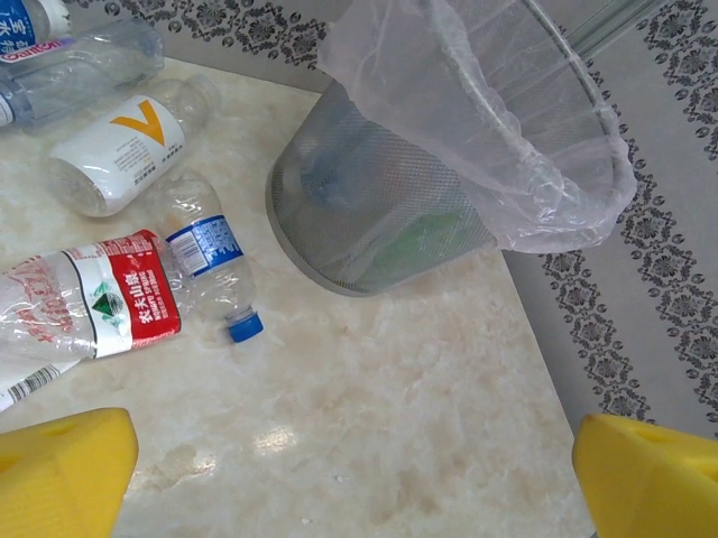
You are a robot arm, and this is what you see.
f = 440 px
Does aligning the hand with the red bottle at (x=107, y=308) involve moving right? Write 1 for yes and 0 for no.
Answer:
0
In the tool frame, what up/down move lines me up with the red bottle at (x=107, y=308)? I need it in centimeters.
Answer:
Move the gripper 8.5 cm down.
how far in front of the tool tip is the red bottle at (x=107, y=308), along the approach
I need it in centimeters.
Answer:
Around 19.4 cm forward.
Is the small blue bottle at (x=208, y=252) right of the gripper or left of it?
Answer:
Left, no doubt.
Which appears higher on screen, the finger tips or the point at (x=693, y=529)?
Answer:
The finger tips are higher in the frame.
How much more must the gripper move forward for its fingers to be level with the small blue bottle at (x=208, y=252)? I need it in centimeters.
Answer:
27.8 cm from the fingertips.
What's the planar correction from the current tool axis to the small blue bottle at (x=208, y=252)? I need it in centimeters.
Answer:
Move 12.6 cm left and 7.9 cm down.
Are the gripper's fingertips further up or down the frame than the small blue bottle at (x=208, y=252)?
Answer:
The gripper's fingertips are further down in the frame.
